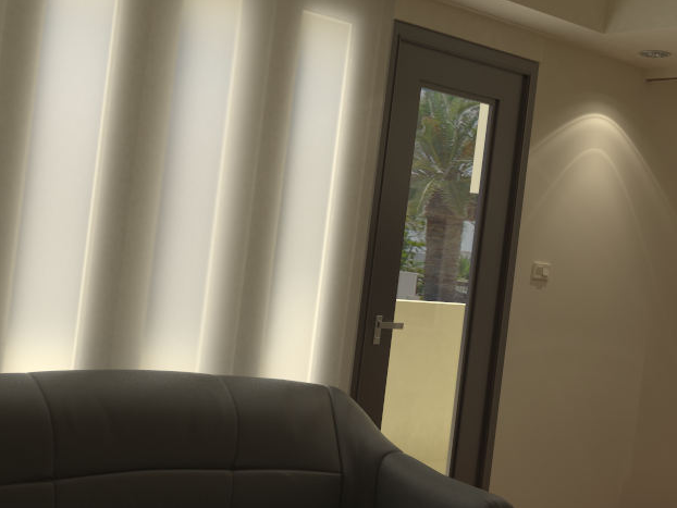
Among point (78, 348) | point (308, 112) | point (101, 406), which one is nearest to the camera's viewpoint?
point (101, 406)

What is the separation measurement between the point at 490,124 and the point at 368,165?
2.83 ft

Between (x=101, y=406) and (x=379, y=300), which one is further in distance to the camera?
(x=379, y=300)

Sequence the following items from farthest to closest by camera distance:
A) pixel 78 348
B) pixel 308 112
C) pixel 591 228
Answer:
1. pixel 591 228
2. pixel 308 112
3. pixel 78 348

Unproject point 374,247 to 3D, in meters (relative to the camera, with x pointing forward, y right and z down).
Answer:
(4.32, 0.16, -0.03)

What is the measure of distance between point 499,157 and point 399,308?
0.94m

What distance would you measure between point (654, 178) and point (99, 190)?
346 cm

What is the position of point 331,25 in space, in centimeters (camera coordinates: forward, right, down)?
(404, -3, -96)

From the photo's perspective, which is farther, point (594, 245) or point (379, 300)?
point (594, 245)

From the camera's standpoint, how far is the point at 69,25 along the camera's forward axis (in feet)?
10.8

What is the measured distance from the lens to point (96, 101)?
134 inches

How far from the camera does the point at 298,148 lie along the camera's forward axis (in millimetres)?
3989

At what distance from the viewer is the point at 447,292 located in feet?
15.5

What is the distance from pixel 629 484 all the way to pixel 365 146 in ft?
9.22

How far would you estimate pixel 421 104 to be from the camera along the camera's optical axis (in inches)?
178

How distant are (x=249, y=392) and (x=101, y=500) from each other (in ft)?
2.33

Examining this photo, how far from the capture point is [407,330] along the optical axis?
4584 mm

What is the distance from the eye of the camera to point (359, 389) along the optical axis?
4379mm

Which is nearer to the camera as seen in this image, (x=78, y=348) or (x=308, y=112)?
(x=78, y=348)

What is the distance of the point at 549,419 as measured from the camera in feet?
17.1

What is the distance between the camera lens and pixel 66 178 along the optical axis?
335cm

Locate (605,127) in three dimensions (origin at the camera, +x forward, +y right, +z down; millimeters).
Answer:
(5311, 1432, -682)

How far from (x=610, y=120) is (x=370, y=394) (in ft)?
6.89
